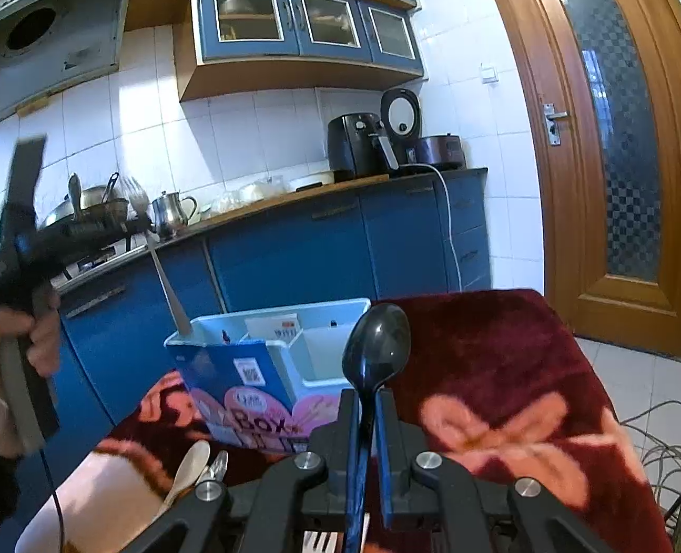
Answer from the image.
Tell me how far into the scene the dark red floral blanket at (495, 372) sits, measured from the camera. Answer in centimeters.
Approximately 28.9 centimetres.

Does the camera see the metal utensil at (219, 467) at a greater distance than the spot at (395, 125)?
Nope.

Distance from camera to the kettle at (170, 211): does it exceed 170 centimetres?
Nope.

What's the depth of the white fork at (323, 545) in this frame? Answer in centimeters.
Approximately 15.2 centimetres.

